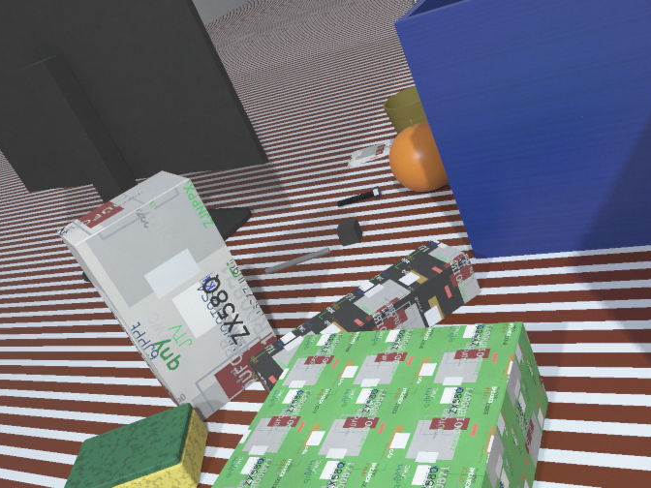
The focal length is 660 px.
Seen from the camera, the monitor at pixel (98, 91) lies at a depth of 79.7 centimeters.
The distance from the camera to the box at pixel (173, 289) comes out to 51.4 centimeters.
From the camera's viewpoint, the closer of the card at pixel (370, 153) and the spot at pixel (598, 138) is the spot at pixel (598, 138).
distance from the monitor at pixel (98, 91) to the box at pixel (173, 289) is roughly 38.6 centimeters
